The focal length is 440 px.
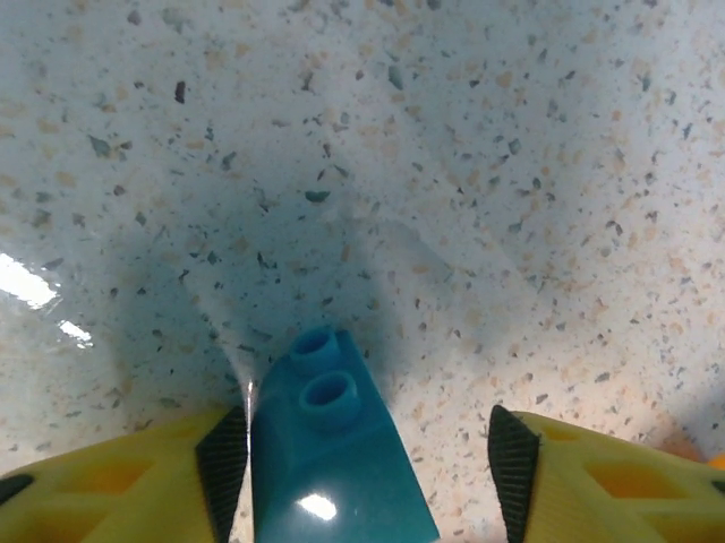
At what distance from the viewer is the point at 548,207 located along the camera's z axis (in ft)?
0.316

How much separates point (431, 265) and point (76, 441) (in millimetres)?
80

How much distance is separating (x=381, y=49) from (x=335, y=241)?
0.036m

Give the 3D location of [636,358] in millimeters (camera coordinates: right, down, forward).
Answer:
(74, 24, 119)

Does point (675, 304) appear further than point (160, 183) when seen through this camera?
Yes

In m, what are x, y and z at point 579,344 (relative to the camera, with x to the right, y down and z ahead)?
(0.055, 0.019, 0.112)

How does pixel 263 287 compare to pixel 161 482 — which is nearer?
pixel 161 482

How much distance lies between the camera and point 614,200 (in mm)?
100

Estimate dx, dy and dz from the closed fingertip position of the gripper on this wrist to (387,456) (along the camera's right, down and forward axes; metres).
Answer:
(0.003, -0.007, -0.027)

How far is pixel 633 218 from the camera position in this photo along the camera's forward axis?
103 millimetres

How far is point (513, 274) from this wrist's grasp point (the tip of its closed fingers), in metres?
0.047

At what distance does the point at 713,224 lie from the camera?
110 millimetres

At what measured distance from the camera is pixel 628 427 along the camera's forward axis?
0.416 ft

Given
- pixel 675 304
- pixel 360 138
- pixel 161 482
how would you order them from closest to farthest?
pixel 161 482
pixel 360 138
pixel 675 304

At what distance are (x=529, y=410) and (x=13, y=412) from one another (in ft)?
0.376

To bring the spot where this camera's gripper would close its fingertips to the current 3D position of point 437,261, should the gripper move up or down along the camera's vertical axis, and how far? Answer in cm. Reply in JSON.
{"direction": "up", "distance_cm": 3.6}

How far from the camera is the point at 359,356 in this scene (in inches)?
3.29

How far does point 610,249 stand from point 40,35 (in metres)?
0.118

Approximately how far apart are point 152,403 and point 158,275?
2.7 centimetres

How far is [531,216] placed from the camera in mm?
96

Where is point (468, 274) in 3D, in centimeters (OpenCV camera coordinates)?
(2.3, 0.1, 9.7)

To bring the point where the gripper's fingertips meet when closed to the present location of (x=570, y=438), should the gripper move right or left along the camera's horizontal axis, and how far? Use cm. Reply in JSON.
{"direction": "right", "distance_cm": 3.4}

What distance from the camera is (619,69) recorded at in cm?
9.0

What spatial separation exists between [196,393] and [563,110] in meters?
0.095

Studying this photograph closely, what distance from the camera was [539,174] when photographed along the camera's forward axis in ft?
0.306

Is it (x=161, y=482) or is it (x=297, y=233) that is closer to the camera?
(x=161, y=482)

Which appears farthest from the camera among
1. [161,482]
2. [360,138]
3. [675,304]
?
[675,304]
